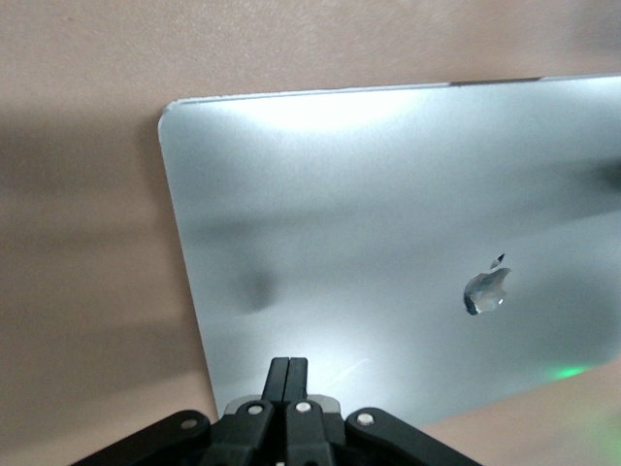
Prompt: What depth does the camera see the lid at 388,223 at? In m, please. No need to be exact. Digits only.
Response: 0.19

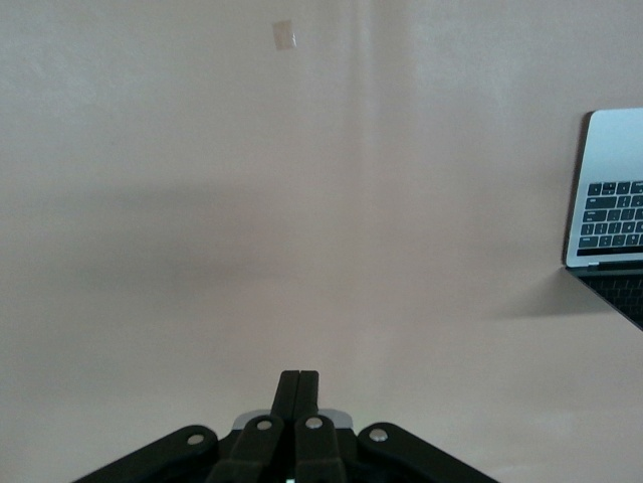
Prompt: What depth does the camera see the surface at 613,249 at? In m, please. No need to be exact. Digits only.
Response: 0.54

